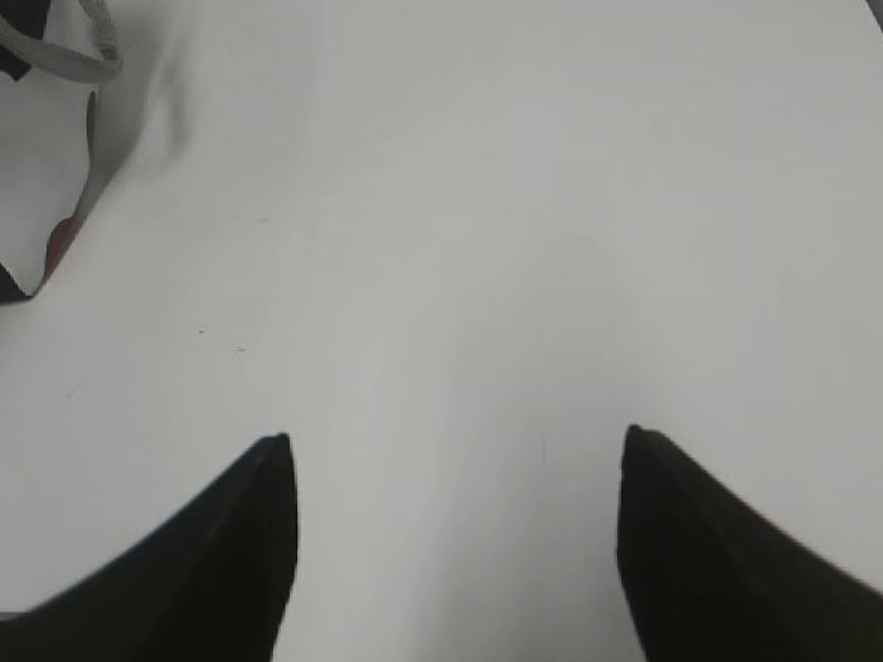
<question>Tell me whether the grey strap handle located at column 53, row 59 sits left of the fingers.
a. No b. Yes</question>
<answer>b</answer>
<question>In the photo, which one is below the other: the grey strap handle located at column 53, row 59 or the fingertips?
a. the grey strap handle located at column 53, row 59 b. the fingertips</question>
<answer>b</answer>
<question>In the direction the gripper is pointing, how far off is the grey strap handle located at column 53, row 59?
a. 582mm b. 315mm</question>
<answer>b</answer>
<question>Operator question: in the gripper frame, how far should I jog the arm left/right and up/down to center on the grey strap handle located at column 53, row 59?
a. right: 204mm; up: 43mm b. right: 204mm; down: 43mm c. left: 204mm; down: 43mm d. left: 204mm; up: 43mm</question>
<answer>d</answer>
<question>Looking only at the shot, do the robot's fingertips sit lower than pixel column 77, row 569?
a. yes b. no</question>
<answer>b</answer>
